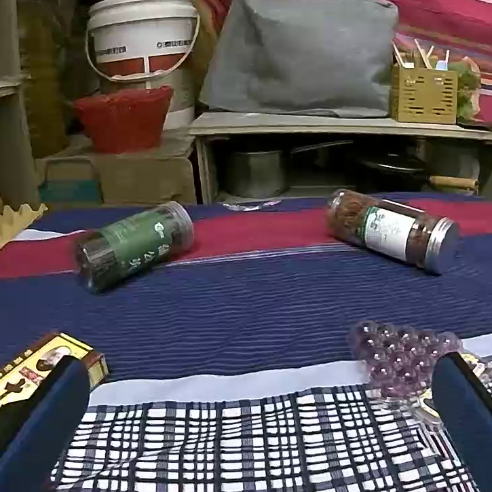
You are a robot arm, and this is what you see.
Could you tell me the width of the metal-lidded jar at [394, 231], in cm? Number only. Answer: 5.7
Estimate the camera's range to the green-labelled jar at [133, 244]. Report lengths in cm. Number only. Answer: 40.7
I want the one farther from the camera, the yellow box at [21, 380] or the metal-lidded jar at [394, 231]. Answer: metal-lidded jar
